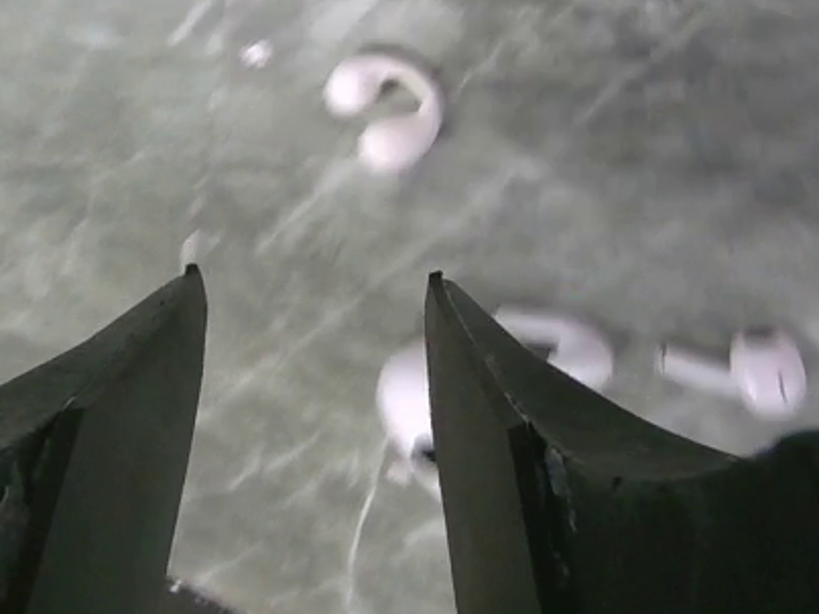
> Current distance from fingertips to the earbud near column 765, row 379?
A. 21.3 centimeters
B. 10.8 centimeters
B.
